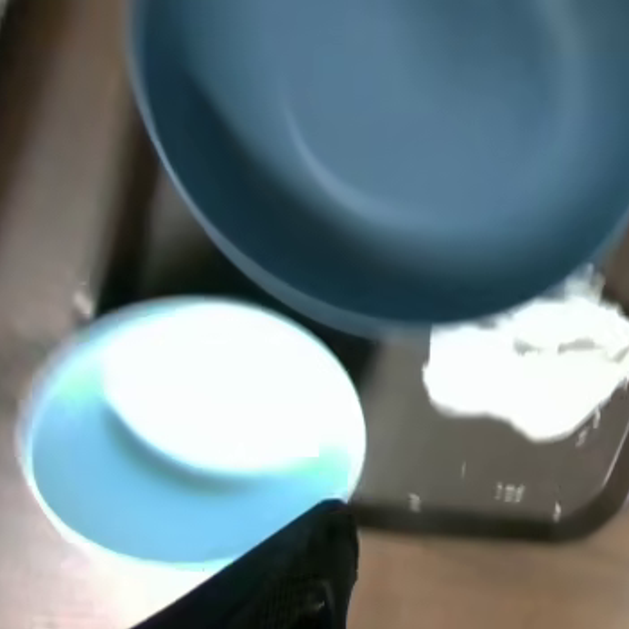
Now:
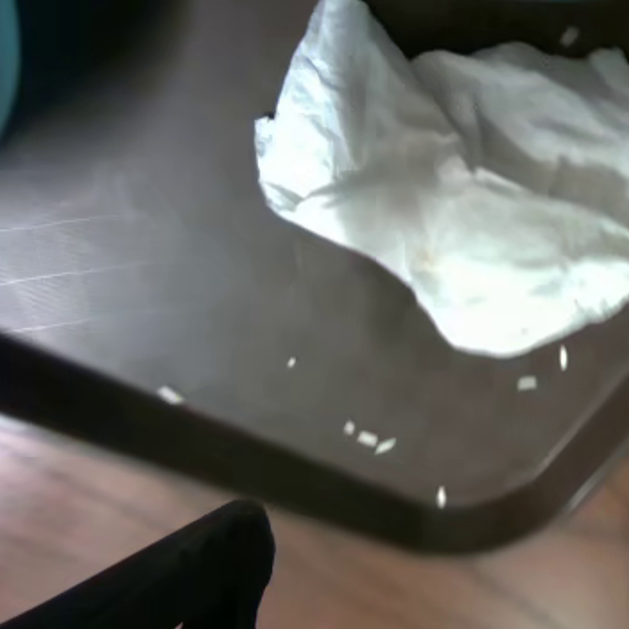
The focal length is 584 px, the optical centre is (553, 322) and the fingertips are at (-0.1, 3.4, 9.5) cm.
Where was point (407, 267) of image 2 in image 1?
[504, 411]
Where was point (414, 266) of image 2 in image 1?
[507, 409]
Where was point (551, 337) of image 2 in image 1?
[583, 418]
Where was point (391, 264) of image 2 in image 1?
[497, 411]
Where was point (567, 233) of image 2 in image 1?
[574, 363]
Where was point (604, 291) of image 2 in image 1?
[604, 388]
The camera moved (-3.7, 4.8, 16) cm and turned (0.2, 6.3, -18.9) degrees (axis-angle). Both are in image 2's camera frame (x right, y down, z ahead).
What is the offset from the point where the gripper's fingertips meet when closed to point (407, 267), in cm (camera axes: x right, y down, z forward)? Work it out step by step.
In image 1: (504, 411)
Lens distortion: small
Without the rotation = (504, 411) rotated by (-0.2, -6.3, 18.9) degrees = (412, 383)
Parallax in y = 383 - 267 = 116 px
Pixels from centre = 383 - 322 = 61 px
Depth = (focal length * move down - pixels from centre * move ahead) / parallax = (584 * 4.8 - 61 * 16) / 116 = (2803.2 - 976) / 116 = 1827.2 / 116 = 15.8 cm
Right of the camera = (x - centre x) * depth / focal length = (407 - 553) * 15.8 / 584 = -4.0 cm
Down from the camera = (y - centre y) * depth / focal length = (267 - 322) * 15.8 / 584 = -1.5 cm
Offset = (right, down, depth) - fingertips = (-4.0, -1.5, 15.8) - (-0.1, 3.4, 9.5) = (-3.9, -4.9, 6.3) cm
Between the fingers? no
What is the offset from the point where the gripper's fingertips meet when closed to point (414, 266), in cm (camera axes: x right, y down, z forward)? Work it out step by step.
In image 1: (507, 409)
Lens distortion: small
Without the rotation = (507, 409) rotated by (-0.2, -6.3, 18.9) degrees = (416, 382)
Parallax in y = 382 - 266 = 116 px
Pixels from centre = 382 - 322 = 60 px
Depth = (focal length * move down - pixels from centre * move ahead) / parallax = (584 * 4.8 - 60 * 16) / 116 = (2803.2 - 960) / 116 = 1843.2 / 116 = 15.9 cm
Right of the camera = (x - centre x) * depth / focal length = (414 - 553) * 15.9 / 584 = -3.8 cm
Down from the camera = (y - centre y) * depth / focal length = (266 - 322) * 15.9 / 584 = -1.5 cm
Offset = (right, down, depth) - fingertips = (-3.8, -1.5, 15.9) - (-0.1, 3.4, 9.5) = (-3.7, -4.9, 6.4) cm
Between the fingers? no
